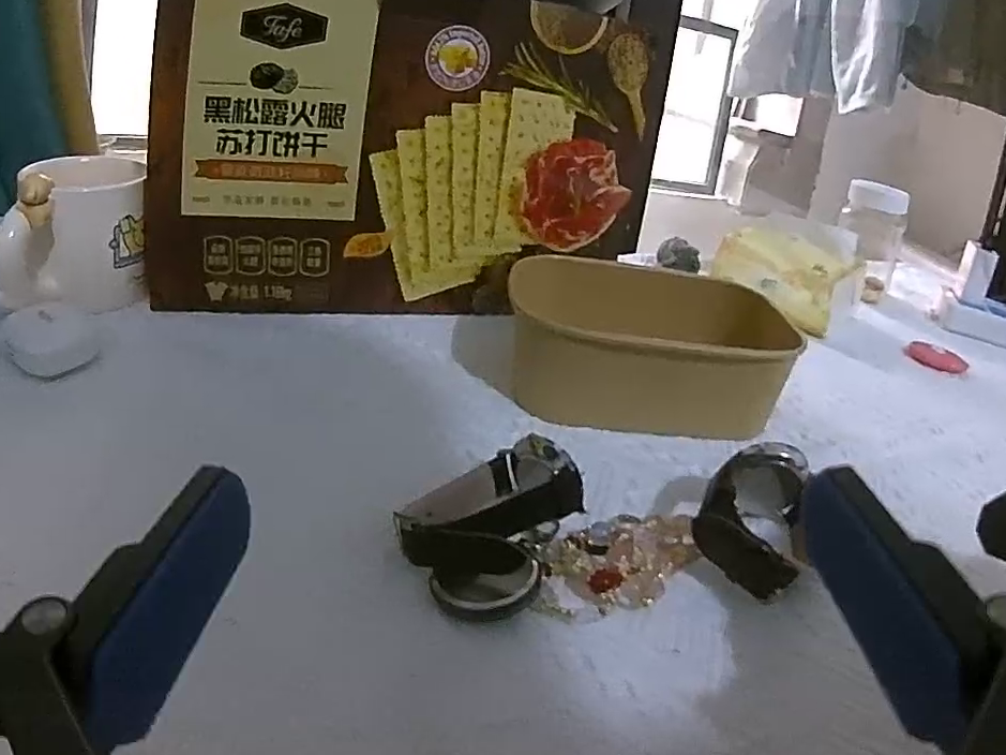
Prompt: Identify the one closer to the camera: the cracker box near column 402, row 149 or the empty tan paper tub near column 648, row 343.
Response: I'd say the empty tan paper tub.

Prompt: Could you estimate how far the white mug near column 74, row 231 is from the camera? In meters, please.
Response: Approximately 0.324 m.

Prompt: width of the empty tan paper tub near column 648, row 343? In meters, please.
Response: Close to 0.146 m.

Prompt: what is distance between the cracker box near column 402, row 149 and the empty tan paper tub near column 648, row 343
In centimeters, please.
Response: They're about 18.9 cm apart.

